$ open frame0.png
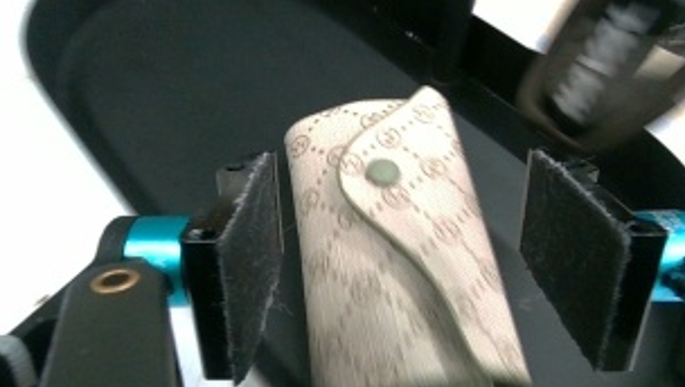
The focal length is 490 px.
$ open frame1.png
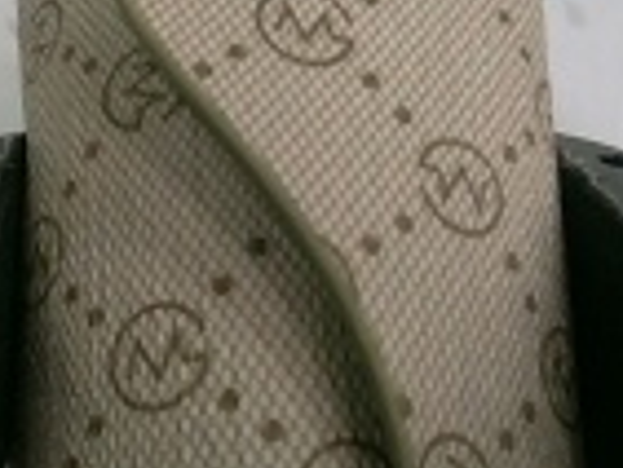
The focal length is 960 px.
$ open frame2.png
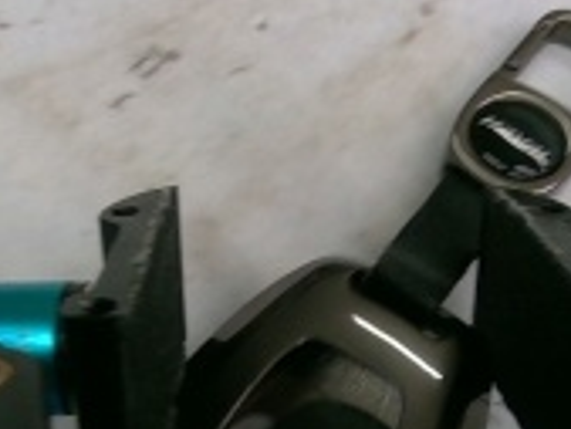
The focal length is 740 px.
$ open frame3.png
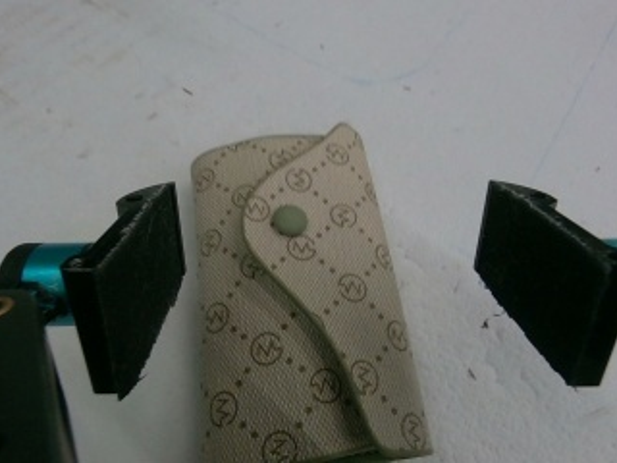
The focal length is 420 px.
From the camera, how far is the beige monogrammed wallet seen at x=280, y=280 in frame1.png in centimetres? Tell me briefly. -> Close to 8.2 cm.
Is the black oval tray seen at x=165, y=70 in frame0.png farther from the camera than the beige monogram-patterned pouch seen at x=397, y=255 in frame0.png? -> yes
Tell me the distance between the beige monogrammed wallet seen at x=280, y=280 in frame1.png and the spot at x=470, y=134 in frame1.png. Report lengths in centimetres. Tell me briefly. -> About 2.3 cm.
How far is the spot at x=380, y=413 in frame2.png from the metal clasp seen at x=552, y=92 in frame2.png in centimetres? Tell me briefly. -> Approximately 7.5 cm.
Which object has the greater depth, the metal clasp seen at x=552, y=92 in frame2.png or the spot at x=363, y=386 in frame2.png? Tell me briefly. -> The farther one is the metal clasp seen at x=552, y=92 in frame2.png.
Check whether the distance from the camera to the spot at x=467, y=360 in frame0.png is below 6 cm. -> no
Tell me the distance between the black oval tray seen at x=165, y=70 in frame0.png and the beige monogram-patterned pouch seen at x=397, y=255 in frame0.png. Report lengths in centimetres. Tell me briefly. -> Around 14.6 cm, point to point.
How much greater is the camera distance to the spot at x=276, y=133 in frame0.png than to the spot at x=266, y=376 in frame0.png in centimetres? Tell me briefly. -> Looks like 5.6 cm.
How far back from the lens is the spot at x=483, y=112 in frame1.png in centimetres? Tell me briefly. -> The spot at x=483, y=112 in frame1.png sits about 9.3 cm away.
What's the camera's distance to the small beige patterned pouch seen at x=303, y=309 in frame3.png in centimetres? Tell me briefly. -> Looks like 11.3 cm.
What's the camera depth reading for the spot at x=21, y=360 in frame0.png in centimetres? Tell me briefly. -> Close to 7.0 cm.
